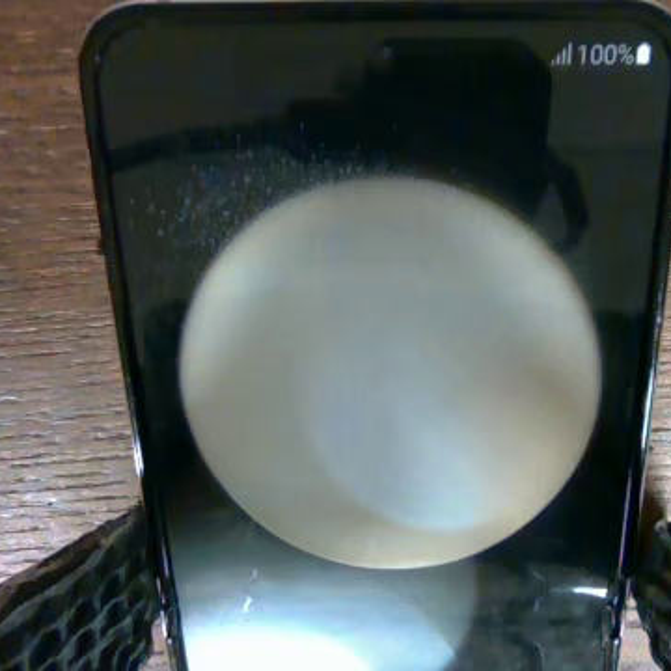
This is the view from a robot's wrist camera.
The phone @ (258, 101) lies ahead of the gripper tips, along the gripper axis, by 1 centimetre.
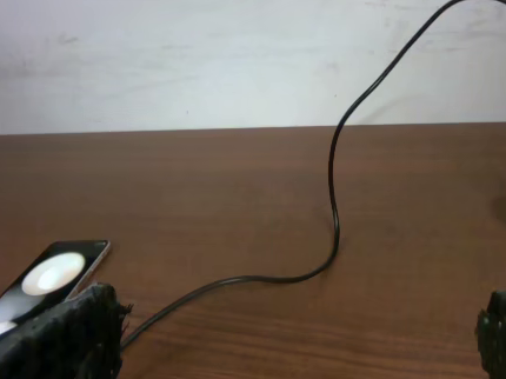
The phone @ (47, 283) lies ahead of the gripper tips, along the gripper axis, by 21 centimetres.
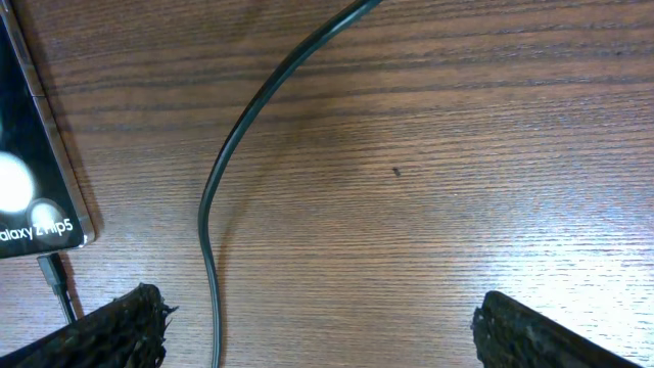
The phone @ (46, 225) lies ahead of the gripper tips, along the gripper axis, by 9 centimetres.
